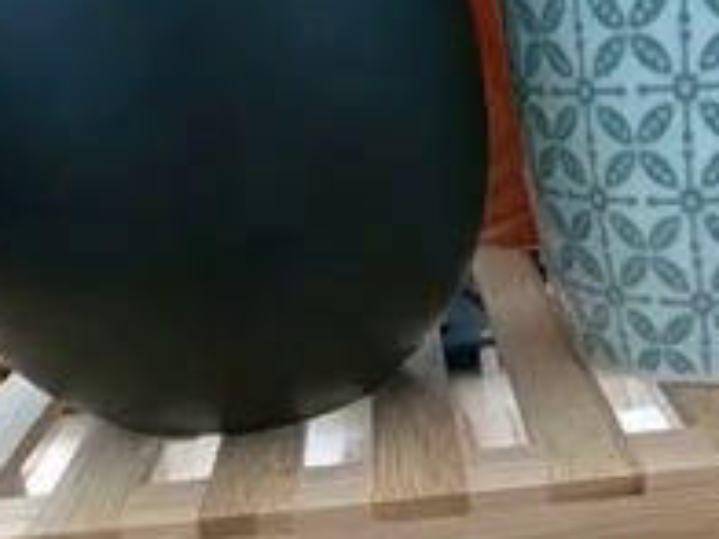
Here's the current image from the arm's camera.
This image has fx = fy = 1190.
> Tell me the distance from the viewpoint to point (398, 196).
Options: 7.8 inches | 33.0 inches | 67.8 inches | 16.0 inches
7.8 inches
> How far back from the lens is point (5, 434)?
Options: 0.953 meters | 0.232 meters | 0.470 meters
0.232 meters
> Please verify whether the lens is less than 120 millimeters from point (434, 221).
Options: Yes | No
No
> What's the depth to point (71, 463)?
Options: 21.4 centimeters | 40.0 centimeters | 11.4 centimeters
21.4 centimeters
